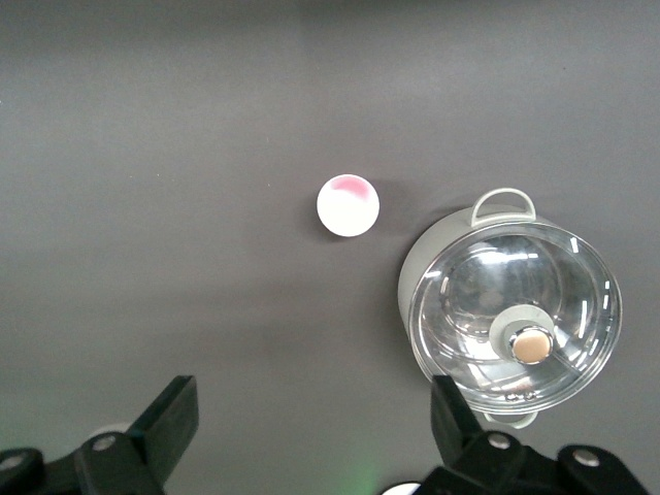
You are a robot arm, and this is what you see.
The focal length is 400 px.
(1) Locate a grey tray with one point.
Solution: I don't see the grey tray anywhere in the frame.
